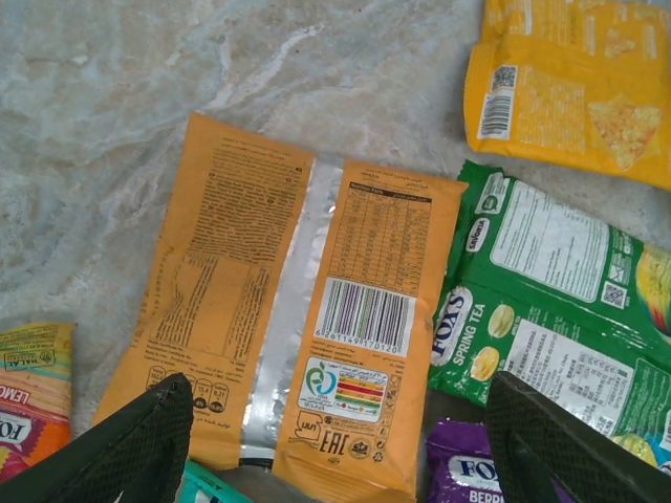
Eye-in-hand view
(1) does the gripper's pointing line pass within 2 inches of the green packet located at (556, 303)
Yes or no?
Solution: no
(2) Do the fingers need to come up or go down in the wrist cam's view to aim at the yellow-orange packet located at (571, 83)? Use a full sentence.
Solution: In the camera picture, the jaws need to travel toward the yellow-orange packet located at (571, 83) by going up.
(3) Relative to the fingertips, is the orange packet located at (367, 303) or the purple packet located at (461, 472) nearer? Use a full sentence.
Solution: The hand is nearer to either the orange packet located at (367, 303) or the purple packet located at (461, 472), and that one is the orange packet.
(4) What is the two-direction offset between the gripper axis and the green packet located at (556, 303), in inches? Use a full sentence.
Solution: In gripper coordinates, pointing the fingers straight at the green packet located at (556, 303) calls for a shift of 4.5 inches to the right and 1.9 inches down.
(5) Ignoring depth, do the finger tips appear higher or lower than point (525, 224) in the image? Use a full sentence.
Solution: In the image, the finger tips appear lower than point (525, 224).
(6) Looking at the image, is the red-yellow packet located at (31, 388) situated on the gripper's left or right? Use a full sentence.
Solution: To grasp the red-yellow packet located at (31, 388), the jaws have to slide left.
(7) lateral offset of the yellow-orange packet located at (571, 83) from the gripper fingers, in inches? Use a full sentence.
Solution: Centering the tool tip on the yellow-orange packet located at (571, 83) calls for a sideways translation of 5.5 inches to the right.
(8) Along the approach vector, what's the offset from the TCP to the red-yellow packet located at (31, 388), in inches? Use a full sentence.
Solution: The forward distance from the fingertips along the approach axis to the red-yellow packet located at (31, 388) is 2.8 inches.
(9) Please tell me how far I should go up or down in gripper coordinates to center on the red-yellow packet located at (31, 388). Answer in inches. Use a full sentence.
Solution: The TCP, moving up or down in the gripper's frame to center on the red-yellow packet located at (31, 388), needs to go 2.9 inches down.
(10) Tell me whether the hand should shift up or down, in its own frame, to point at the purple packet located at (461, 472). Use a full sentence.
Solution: In the gripper frame, pointing straight at the purple packet located at (461, 472) requires the gripper to move down.
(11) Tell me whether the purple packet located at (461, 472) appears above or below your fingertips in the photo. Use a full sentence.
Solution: The purple packet located at (461, 472) appears below the fingertips in the photo.
